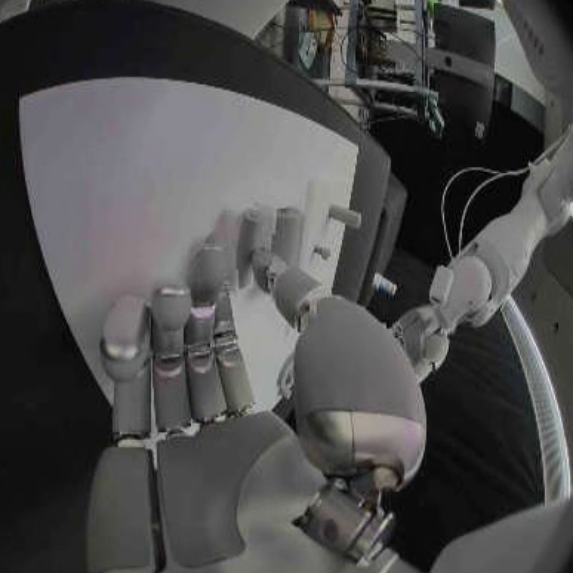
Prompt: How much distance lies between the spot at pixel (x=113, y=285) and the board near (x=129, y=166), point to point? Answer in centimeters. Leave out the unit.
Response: 5.3

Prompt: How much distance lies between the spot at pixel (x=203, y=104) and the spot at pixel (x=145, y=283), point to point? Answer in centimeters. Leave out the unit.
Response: 9.7

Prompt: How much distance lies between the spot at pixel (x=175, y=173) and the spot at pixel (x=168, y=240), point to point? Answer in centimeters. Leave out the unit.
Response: 3.3

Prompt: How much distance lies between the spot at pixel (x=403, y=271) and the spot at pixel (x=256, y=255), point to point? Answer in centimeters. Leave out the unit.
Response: 272.7

